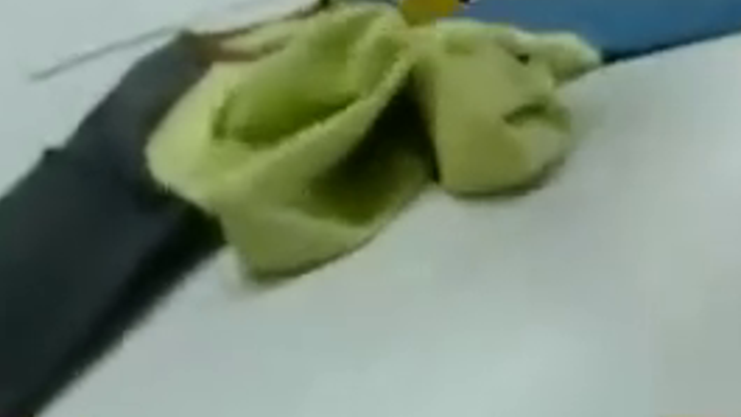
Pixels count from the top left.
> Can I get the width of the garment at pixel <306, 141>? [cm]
around 9.9 cm
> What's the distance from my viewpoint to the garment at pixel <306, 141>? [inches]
around 9.8 in
